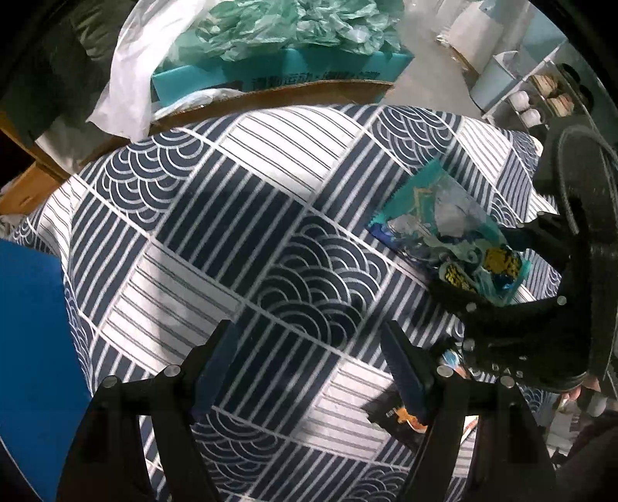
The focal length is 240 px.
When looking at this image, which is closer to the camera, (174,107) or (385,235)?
(385,235)

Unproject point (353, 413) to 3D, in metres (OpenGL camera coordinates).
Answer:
(0.033, -0.109, -0.141)

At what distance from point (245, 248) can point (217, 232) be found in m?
0.02

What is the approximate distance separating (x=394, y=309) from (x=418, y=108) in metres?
0.18

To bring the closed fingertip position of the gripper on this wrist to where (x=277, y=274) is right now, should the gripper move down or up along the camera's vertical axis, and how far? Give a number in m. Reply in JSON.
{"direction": "up", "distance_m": 0.026}

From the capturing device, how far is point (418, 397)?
0.217 feet

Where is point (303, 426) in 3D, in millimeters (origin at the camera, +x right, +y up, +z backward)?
(-3, -114, -134)

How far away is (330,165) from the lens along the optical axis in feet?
0.50

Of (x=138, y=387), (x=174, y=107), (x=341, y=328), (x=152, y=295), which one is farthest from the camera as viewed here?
(x=174, y=107)

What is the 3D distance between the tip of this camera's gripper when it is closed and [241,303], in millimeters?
41

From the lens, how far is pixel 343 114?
0.487ft

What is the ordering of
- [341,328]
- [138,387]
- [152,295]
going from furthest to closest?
[341,328], [152,295], [138,387]

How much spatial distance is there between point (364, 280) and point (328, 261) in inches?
1.09

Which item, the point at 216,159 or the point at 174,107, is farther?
the point at 174,107

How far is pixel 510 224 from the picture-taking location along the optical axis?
19.0 centimetres

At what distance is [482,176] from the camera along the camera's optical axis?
18.5 centimetres

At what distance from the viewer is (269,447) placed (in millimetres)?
125

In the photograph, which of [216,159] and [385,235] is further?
[385,235]

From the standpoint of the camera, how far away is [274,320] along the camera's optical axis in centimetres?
14.1

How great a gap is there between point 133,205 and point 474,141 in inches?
12.02

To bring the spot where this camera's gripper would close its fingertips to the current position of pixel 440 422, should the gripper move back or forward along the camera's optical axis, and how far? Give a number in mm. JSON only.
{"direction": "back", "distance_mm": 83}

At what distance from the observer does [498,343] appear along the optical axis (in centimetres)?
9.4

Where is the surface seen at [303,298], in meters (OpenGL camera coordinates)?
(-0.003, -0.024, -0.147)

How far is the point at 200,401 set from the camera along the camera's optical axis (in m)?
0.07

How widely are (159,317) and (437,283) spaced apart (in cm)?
19.1

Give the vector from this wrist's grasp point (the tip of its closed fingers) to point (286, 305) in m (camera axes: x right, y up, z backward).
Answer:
(-0.013, 0.007, -0.014)

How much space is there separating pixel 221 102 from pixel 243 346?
0.26m
